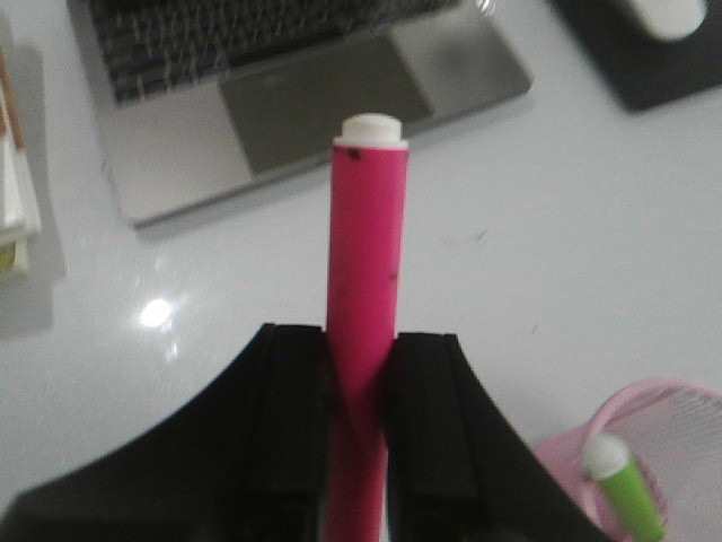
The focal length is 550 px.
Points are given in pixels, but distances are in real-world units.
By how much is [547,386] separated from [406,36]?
10.87 inches

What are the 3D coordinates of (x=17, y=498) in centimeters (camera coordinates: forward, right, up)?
(6.4, -4.0, -2.9)

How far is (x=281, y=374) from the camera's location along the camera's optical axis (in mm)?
97

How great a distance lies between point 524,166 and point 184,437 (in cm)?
35.6

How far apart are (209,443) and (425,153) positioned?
1.110ft

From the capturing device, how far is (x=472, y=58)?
425mm

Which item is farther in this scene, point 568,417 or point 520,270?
point 520,270

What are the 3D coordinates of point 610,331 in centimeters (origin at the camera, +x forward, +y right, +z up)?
(34.1, 15.3, -5.2)

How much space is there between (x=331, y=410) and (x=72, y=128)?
36.0cm

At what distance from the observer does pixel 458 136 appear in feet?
1.325

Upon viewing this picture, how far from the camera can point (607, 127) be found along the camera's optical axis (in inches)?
16.32

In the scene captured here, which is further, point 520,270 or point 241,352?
point 520,270

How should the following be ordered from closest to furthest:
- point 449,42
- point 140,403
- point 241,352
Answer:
point 241,352 < point 140,403 < point 449,42

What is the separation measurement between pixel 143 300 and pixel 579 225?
11.20 inches

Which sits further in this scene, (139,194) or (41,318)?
(139,194)

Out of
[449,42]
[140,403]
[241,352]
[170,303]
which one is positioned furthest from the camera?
[449,42]

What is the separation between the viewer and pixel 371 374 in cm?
10.7

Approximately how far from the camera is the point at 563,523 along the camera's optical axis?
68 mm

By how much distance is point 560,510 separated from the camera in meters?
0.070

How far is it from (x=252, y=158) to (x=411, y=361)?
29.4cm

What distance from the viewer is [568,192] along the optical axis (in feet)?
1.267

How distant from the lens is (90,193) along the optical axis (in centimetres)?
36.5

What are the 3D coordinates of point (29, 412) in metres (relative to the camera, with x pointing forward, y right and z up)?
(0.303, -0.180, -0.090)
